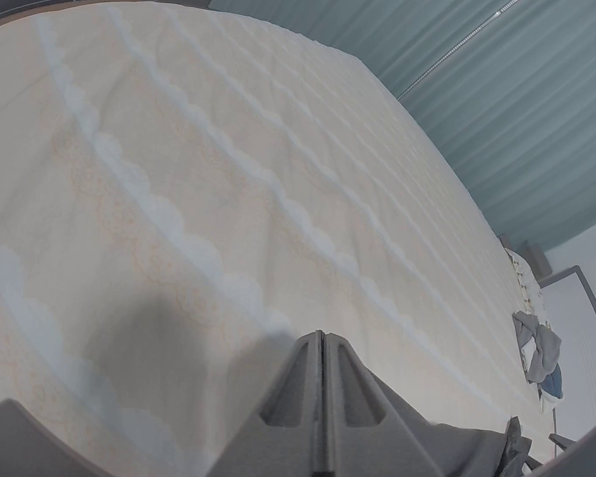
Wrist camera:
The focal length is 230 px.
Operator: Give me the range from the camera to point (261, 172). [cm]
Robot: approximately 17.0 centimeters
Operator: Out of point (124, 230) and point (481, 187), which is closer in?
Robot: point (124, 230)
Operator: Depth to point (485, 380), please. [cm]
Robot: approximately 24.1 centimeters
Operator: From point (188, 108), how far is point (124, 230)? [cm]
Robot: approximately 11.4 centimeters
Operator: Is it point (188, 108) or point (315, 372) that's closer to the camera?
Robot: point (315, 372)
Operator: Please report the distance between the lens and point (113, 201). [cm]
Robot: approximately 9.7 centimeters
Operator: Straight-line distance, point (261, 172) to point (113, 201)? [cm]
Robot: approximately 10.4 centimeters
